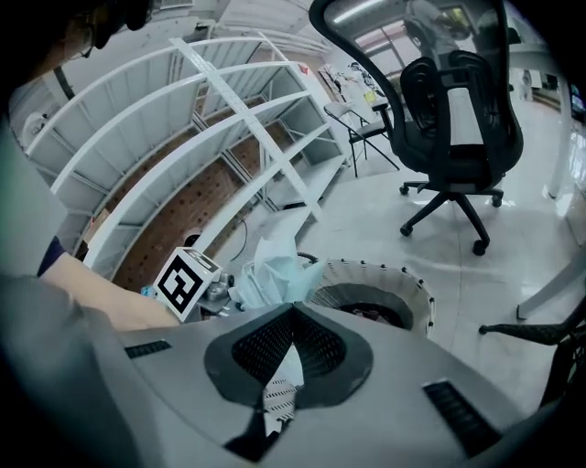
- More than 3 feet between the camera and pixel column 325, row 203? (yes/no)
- yes
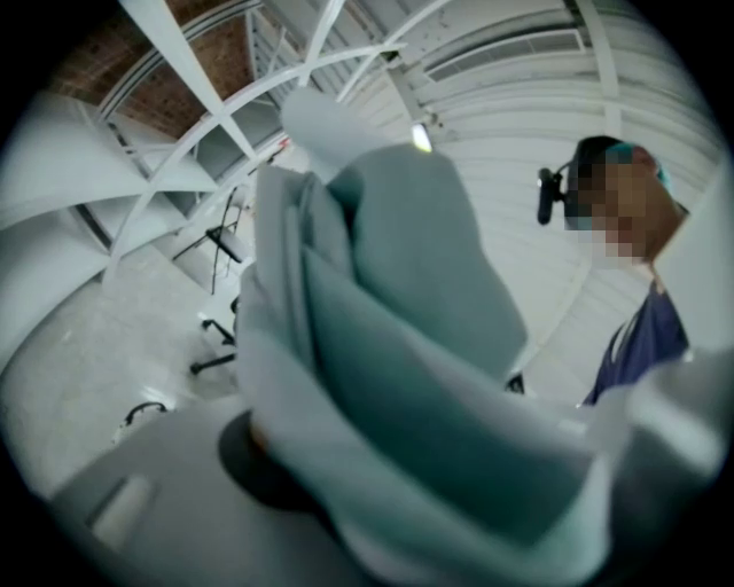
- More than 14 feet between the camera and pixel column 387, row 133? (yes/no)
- no
